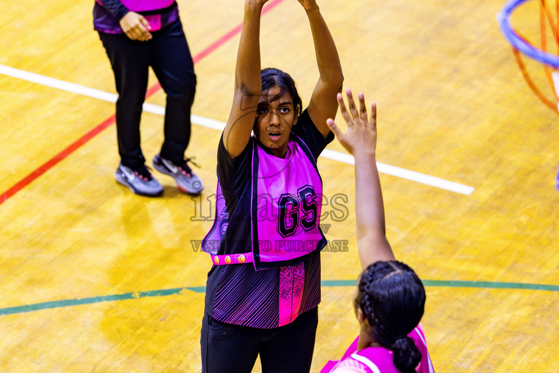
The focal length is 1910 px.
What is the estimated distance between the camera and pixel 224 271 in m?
7.17

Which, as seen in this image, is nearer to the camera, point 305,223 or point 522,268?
point 305,223

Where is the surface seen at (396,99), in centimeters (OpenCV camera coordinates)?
(86, -63, 1391)

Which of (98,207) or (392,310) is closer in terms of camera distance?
(392,310)

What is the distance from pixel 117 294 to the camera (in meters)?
10.7

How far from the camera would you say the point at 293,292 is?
707cm

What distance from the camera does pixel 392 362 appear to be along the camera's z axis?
5.32 metres

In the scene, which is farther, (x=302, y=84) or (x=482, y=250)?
(x=302, y=84)

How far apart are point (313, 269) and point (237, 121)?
826mm

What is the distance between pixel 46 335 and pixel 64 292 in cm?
63

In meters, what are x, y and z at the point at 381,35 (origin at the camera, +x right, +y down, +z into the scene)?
(0.82, -1.21, 15.35)

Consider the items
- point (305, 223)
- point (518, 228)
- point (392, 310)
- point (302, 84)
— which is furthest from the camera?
point (302, 84)

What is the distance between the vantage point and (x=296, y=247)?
7.00 meters

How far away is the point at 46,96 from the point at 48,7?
7.85 ft

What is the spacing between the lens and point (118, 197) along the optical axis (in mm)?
12316

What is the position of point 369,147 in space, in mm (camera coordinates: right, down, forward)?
(282, -123, 5970)

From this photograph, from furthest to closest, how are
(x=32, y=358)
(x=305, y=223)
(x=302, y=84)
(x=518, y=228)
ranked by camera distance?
(x=302, y=84), (x=518, y=228), (x=32, y=358), (x=305, y=223)

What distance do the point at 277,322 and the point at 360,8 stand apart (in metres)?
9.22

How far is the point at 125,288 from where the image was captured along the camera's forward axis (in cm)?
1080

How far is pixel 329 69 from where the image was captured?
7139mm

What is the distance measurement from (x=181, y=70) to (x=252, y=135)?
4.79 m

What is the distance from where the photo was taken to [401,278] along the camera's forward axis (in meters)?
5.38

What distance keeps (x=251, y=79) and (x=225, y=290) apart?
89cm
